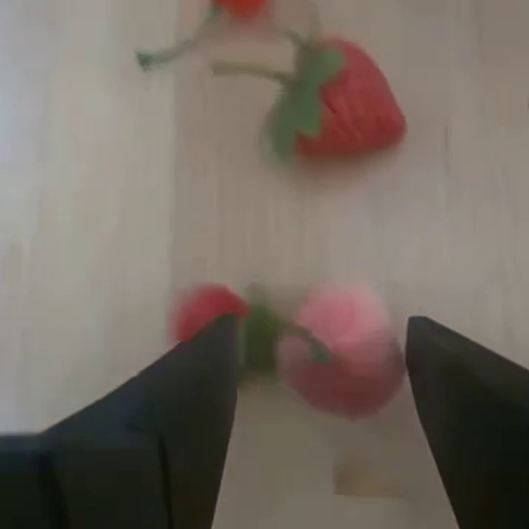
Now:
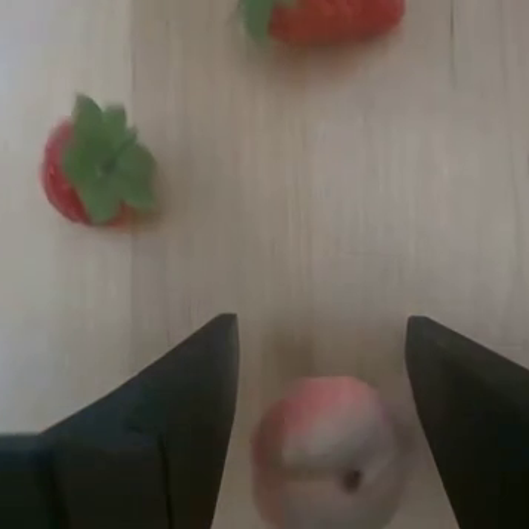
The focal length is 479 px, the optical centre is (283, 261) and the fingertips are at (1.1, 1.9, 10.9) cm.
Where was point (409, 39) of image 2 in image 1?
[411, 152]
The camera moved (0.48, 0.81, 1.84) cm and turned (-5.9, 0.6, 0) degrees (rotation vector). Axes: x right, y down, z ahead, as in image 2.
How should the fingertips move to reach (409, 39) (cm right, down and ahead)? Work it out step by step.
Match in image 1: (411, 152)
Lens distortion: small
With the camera's turn undone = (411, 152) rotated by (5.9, -0.6, 0) degrees = (409, 99)
Parallax in y = 99 - 39 = 60 px
Pixels from centre = 99 - 261 = -162 px
Depth = (focal length * move down - pixels from centre * move ahead) / parallax = (479 * 0.81 - (-162) * 1.84) / 60 = (387.99 - (-298.08)) / 60 = 686.07 / 60 = 11.4 cm
Right of the camera = (x - centre x) * depth / focal length = (409 - 283) * 11.4 / 479 = 3.0 cm
Down from the camera = (y - centre y) * depth / focal length = (39 - 261) * 11.4 / 479 = -5.3 cm
From the fingertips = (right, down, depth) - fingertips = (3.0, -5.3, 11.4) - (1.1, 1.9, 10.9) = (1.9, -7.2, 0.5) cm
Is that point where the fingertips would close? no
